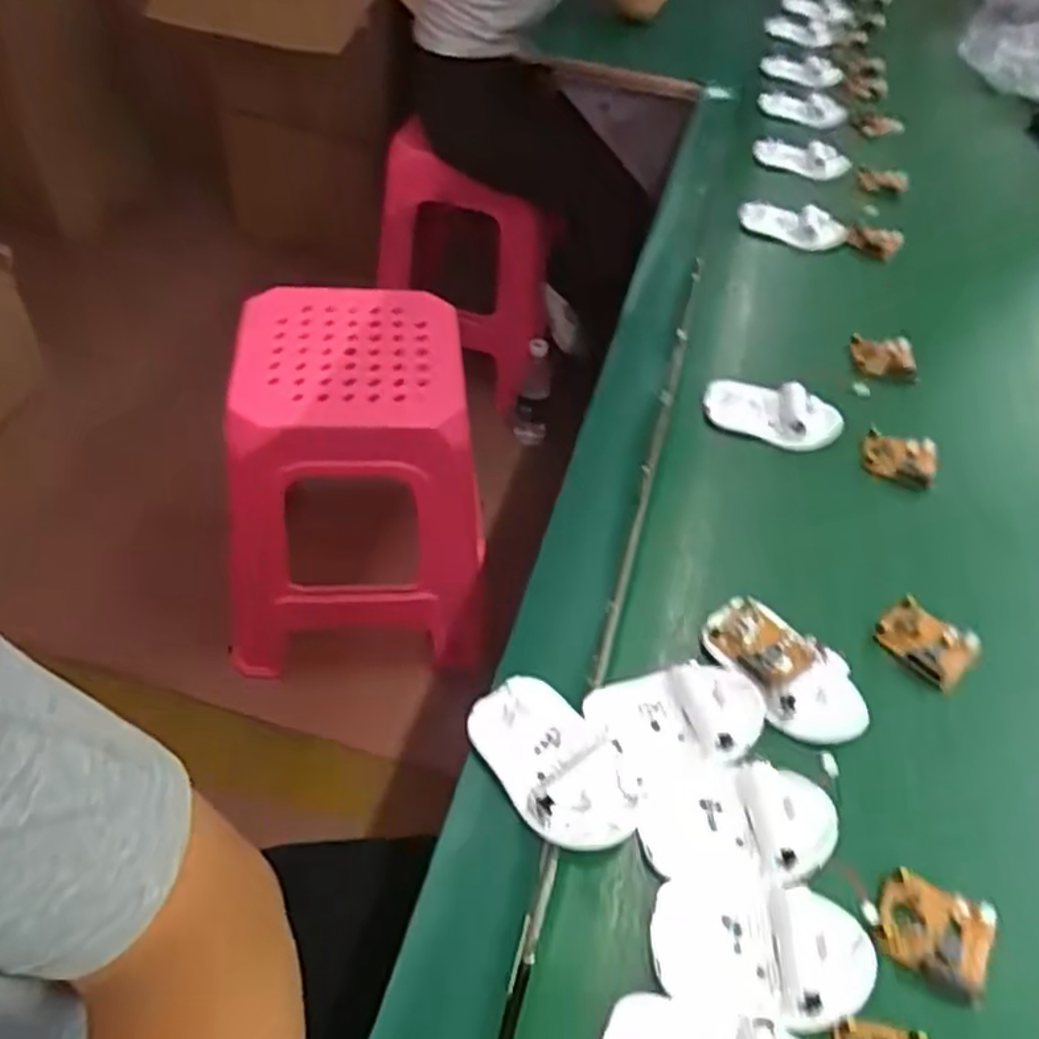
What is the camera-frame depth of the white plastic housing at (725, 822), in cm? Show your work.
Opposite edges: (640, 820), (838, 828)
Physical span across the view ~ 9.8 cm
Span in pixels = sqrt((838 - 640)**2 + (828 - 820)**2) = 198 px
Focal length ~ 840 px
Distance = focal length * physical span / span in pixels = 840 * 9.8 / 198 = 41.6 cm
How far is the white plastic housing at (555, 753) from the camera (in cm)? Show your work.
Opposite edges: (481, 698), (624, 841)
Physical span across the view ~ 10.2 cm
Span in pixels = sqrt((624 - 481)**2 + (841 - 698)**2) = 202 px
Distance = focal length * physical span / span in pixels = 840 * 10.2 / 202 = 42.4 cm
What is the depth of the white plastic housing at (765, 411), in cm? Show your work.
Opposite edges: (706, 388), (842, 432)
Physical span across the view ~ 10.8 cm
Span in pixels = sqrt((842 - 706)**2 + (432 - 388)**2) = 143 px
Distance = focal length * physical span / span in pixels = 840 * 10.8 / 143 = 63.4 cm
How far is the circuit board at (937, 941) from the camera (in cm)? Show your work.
Opposite edges: (862, 906), (988, 969)
Physical span across the view ~ 6.6 cm
Span in pixels = sqrt((988 - 862)**2 + (969 - 906)**2) = 141 px
Distance = focal length * physical span / span in pixels = 840 * 6.6 / 141 = 39.3 cm
